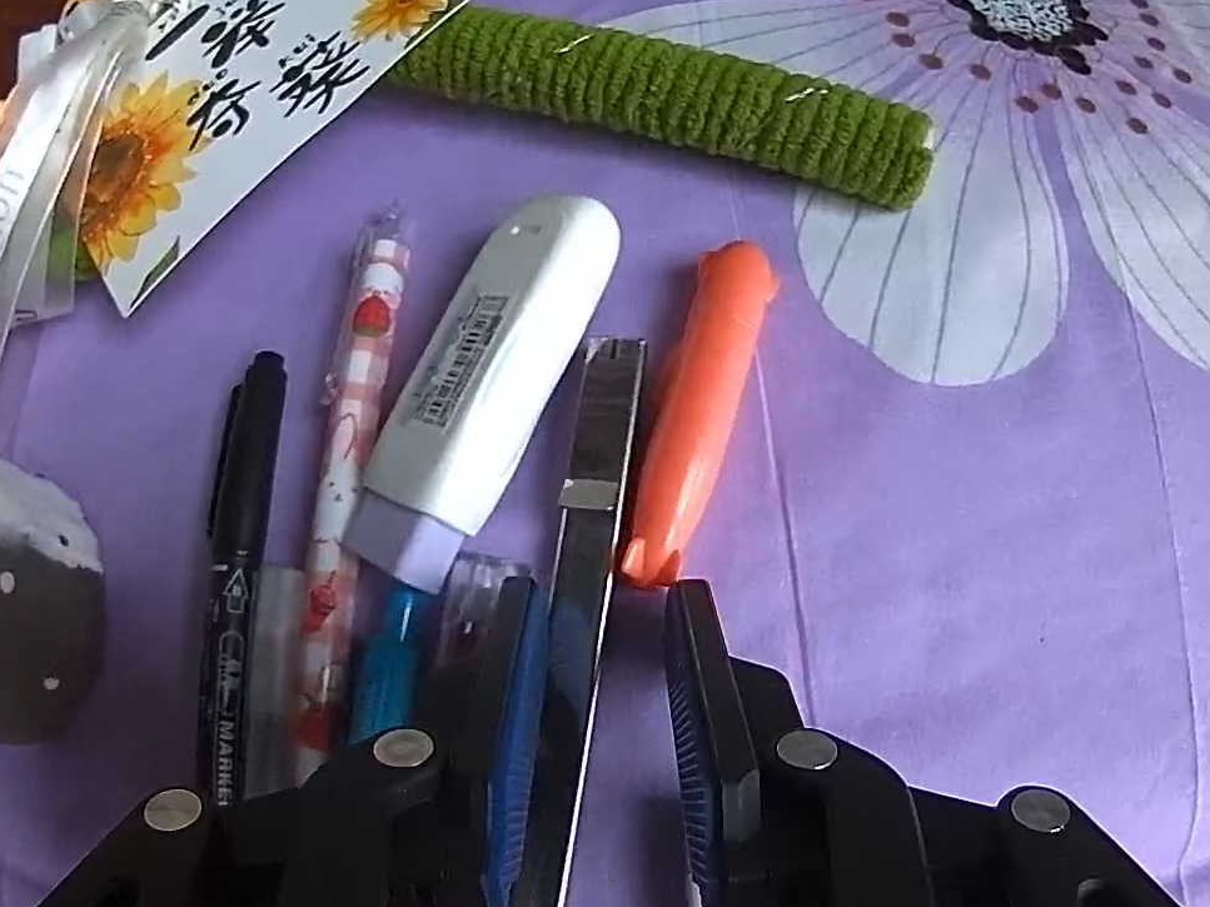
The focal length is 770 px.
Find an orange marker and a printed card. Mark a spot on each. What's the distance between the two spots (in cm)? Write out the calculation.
Orange marker: at (732, 279), depth ≈ 14.3 cm
Printed card: at (280, 41), depth ≈ 16.7 cm
Gap in the image plane ≈ 12.7 cm
Depth gap = 16.7 - 14.3 = 2.4 cm
Total distance = √(gap in the image plane² + depth gap²) = √(12.7² + 2.4²) = 12.9 cm
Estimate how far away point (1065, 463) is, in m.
0.13
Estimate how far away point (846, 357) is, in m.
0.14
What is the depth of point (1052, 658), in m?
0.11
